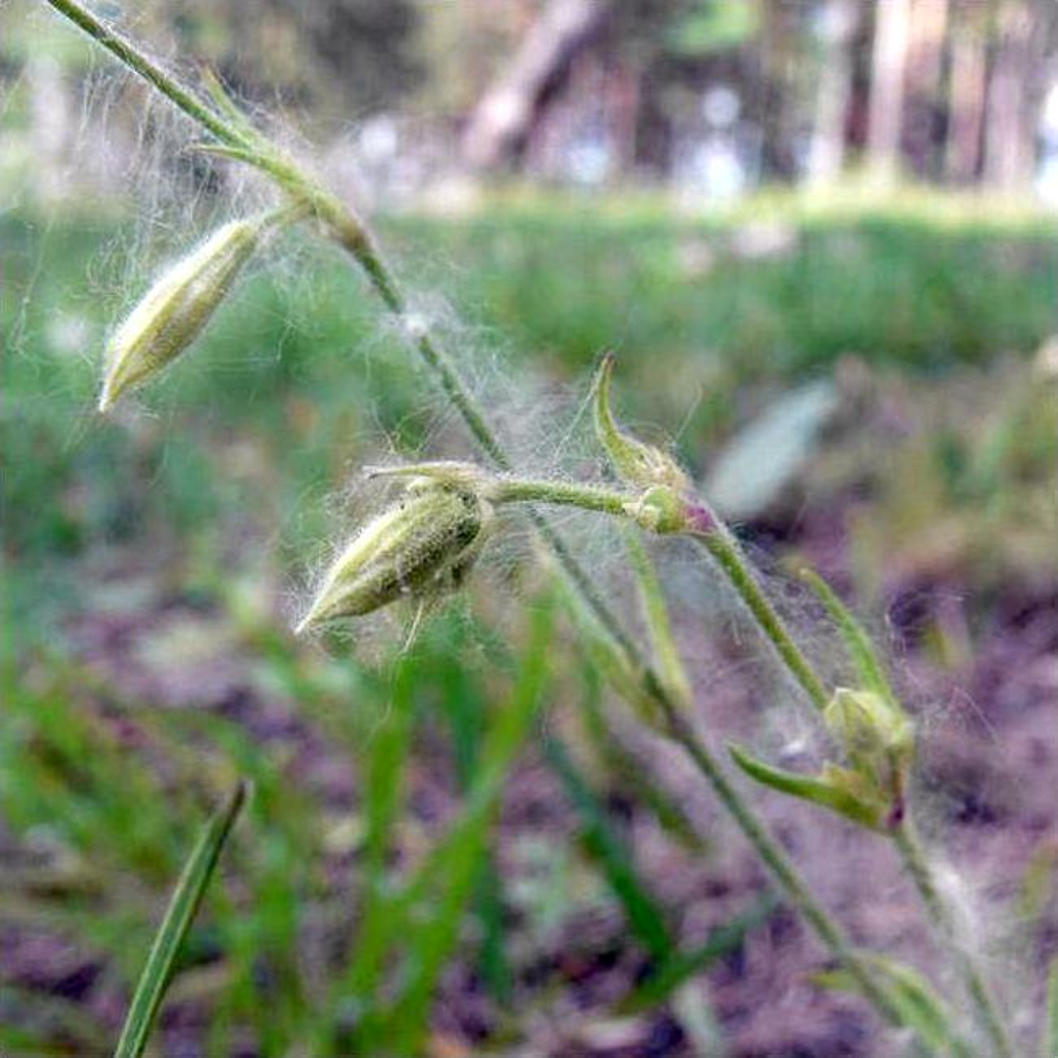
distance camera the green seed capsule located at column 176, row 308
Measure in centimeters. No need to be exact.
12 cm.

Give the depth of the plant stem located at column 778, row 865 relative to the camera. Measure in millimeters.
126 mm.

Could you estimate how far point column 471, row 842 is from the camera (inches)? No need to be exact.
6 in.

